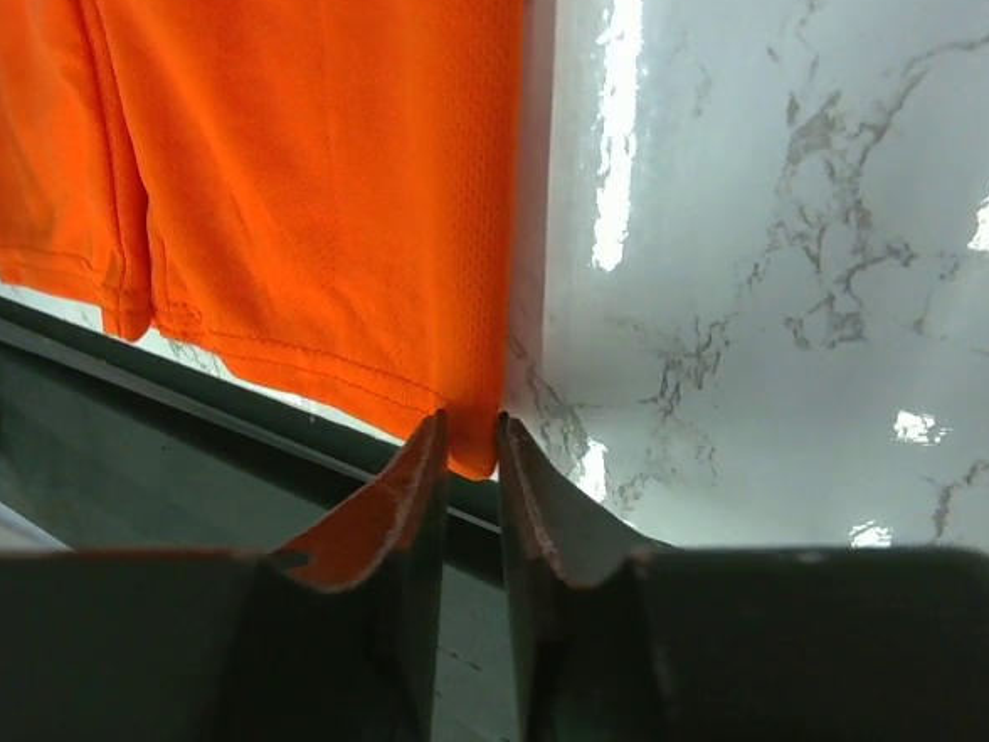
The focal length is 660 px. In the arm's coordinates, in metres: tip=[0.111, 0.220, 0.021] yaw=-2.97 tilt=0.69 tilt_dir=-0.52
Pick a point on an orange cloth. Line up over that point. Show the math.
Orange cloth: pixel (231, 140)
Going straight down, the gripper lands at: (474, 428)
Gap right in the picture: about -0.065 m
Gap up in the picture: about 0.059 m
Picture right, in the arm's axes = (cos(yaw), sin(yaw)) = (cos(-2.97), sin(-2.97)) = (-0.985, -0.171)
Picture up, in the arm's axes = (-sin(yaw), cos(yaw)) = (0.171, -0.985)
Move = gap right * picture right + gap up * picture up = -0.065 * (-0.985, -0.171) + 0.059 * (0.171, -0.985) = (0.074, -0.047) m
Target = tip + move = (0.111, 0.220) + (0.074, -0.047) = (0.185, 0.173) m
Length of the move = sqrt(0.074^2 + (-0.047)^2) = 0.088 m
Lined up to begin with (within 0.02 m)? 0.088 >= 0.02, so no
